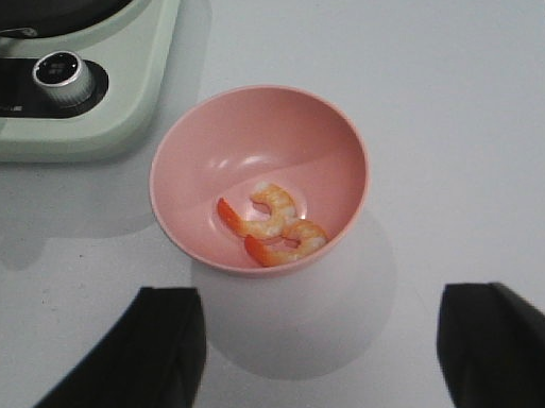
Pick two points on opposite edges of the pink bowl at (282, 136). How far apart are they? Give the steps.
Actual span ≈ 13.1 cm
Edges: (150, 181), (368, 181)
Span in pixels = 368 − 150 = 218 px
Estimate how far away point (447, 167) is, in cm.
38.9
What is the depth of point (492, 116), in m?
0.411
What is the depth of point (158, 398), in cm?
8.1
